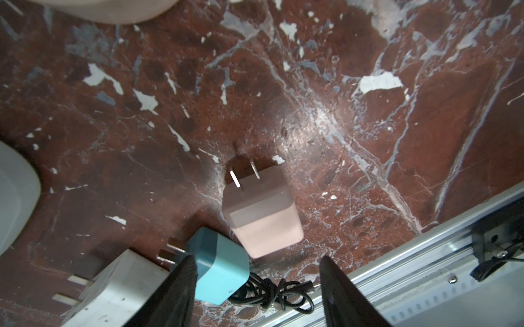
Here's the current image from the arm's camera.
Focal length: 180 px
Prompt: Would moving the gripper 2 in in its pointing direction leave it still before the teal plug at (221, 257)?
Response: No.

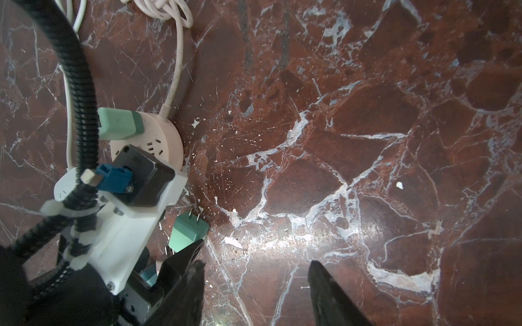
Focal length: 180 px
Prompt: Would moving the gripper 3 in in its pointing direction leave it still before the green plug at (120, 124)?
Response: Yes.

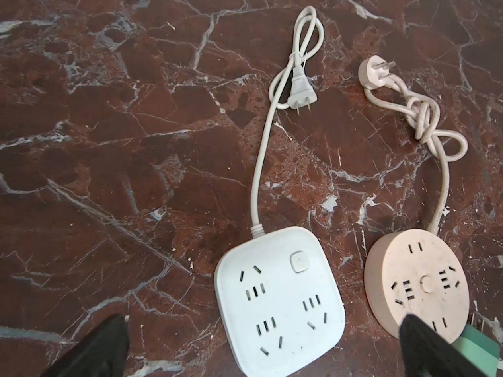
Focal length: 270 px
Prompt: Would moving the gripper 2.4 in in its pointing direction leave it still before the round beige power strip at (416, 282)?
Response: Yes.

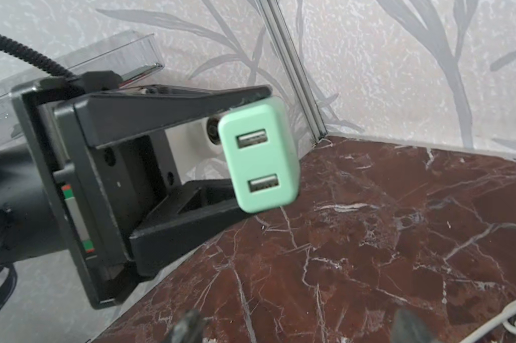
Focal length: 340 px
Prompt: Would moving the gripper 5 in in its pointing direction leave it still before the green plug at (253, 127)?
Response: No.

